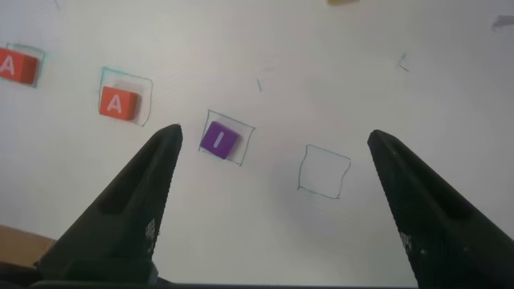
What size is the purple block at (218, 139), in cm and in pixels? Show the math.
Actual size ≈ 3.1 cm
Edges: (205, 132), (232, 147)
Size in pixels = √((232 − 205)² + (147 − 132)²) = 31 px
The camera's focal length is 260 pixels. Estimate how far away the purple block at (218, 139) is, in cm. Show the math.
Distance = focal length × actual size / size in pixels = 260 × 3.1 / 31 = 26.0 cm
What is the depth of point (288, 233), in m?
0.291
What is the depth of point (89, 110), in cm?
28.3
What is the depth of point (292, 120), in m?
0.277
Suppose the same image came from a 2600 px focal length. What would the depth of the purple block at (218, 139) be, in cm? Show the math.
Distance = focal length × actual size / size in pixels = 2600 × 3.1 / 31 = 260.0 cm
